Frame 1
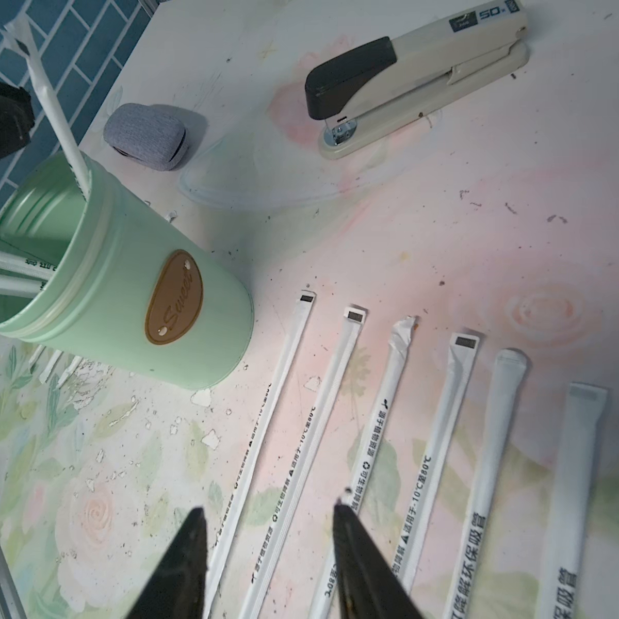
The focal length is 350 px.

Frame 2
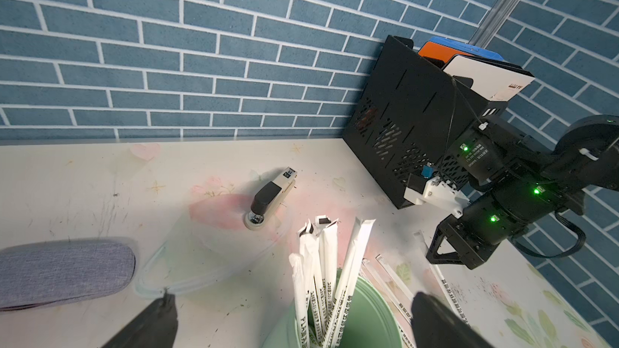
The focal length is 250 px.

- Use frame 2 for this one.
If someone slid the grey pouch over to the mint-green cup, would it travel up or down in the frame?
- Down.
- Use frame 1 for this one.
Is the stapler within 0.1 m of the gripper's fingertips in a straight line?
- No.
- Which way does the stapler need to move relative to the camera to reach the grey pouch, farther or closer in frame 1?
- Farther.
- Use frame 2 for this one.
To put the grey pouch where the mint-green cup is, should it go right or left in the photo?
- Right.
